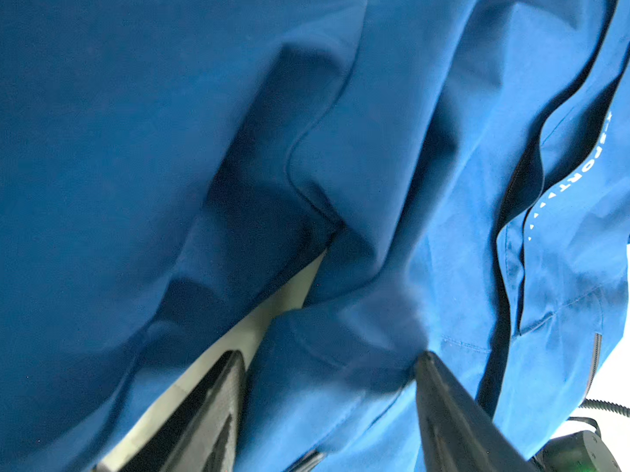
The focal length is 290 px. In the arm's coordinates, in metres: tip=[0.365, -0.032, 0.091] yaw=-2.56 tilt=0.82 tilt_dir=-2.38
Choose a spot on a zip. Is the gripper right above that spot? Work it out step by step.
Zip: pixel (599, 336)
Spot straight below the gripper: (255, 307)
Error right in the image ≈ 0.215 m
Error up in the image ≈ -0.084 m
Image right, in the arm's axes = (cos(yaw), sin(yaw)) = (cos(-2.56), sin(-2.56)) = (-0.836, -0.549)
Image up, in the arm's axes = (-sin(yaw), cos(yaw)) = (0.549, -0.836)
Move = error right × image right + error up × image up = 0.215 × (-0.836, -0.549) + (-0.084) × (0.549, -0.836) = (-0.226, -0.048) m
Target = tip + move = (0.365, -0.032) + (-0.226, -0.048) = (0.139, -0.080) m
Length of the move = √((-0.226)² + (-0.048)²) = 0.231 m
Lined up (within 0.02 m)? 0.231 ≥ 0.02, so no
